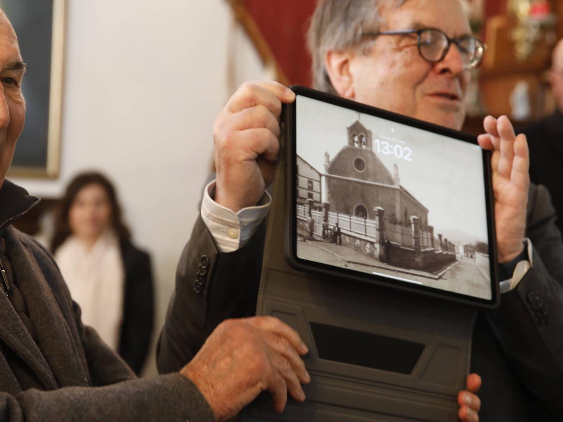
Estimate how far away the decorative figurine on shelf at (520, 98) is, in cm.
460.9
